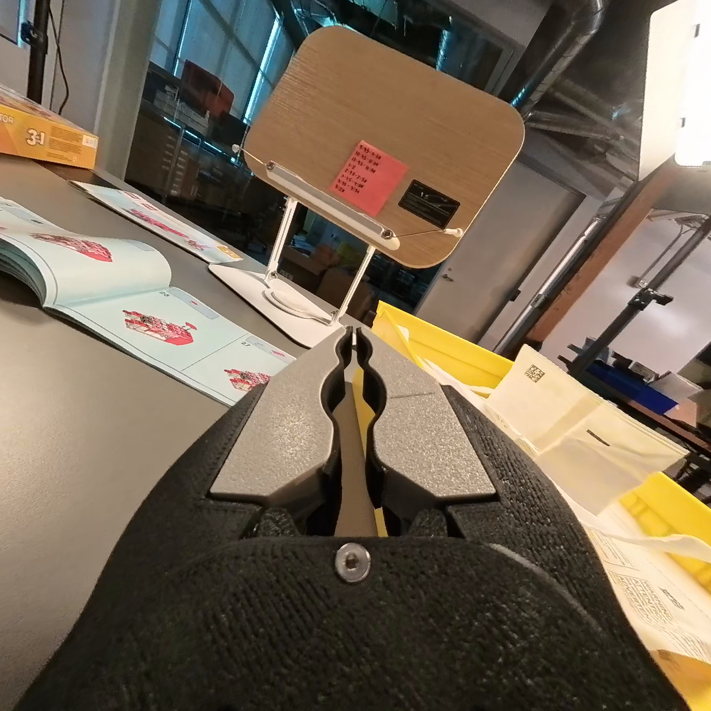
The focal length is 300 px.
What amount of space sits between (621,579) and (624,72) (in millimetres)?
3792

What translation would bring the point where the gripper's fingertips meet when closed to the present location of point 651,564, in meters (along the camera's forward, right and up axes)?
(0.033, 0.185, -0.144)

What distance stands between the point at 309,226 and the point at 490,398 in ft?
16.56

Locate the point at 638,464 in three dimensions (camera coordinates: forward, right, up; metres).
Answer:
(0.187, 0.177, -0.069)

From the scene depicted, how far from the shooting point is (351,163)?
0.41 metres

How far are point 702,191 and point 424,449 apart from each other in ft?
2.56

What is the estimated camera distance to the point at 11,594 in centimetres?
9.9

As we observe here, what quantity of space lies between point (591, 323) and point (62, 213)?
5.14 m

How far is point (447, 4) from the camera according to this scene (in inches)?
81.38

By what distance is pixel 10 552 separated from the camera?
0.11 m

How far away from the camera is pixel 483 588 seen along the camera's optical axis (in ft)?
0.15

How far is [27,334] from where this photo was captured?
0.613ft

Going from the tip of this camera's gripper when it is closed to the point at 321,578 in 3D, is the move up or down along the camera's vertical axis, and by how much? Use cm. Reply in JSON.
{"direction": "down", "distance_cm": 5.0}

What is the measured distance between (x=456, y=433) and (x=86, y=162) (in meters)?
0.80

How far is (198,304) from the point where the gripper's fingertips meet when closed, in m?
0.25

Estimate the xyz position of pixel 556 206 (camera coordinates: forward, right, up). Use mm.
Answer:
(3466, 2338, 1736)

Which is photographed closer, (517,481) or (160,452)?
(517,481)

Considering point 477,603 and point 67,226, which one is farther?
point 67,226

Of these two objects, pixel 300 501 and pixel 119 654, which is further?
pixel 300 501

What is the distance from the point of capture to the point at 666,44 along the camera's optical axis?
1.414 feet

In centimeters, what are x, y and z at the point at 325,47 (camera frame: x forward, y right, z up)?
(41.8, -4.2, 43.2)

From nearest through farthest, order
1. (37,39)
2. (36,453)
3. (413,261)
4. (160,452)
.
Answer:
(36,453)
(160,452)
(413,261)
(37,39)

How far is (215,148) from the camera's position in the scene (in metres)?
3.55

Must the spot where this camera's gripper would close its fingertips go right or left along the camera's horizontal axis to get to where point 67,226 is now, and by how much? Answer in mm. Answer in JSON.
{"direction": "left", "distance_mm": 320}

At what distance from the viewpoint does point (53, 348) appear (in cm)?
18.8

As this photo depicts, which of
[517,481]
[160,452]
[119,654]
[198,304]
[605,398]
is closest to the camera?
[119,654]

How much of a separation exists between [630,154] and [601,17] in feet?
4.64
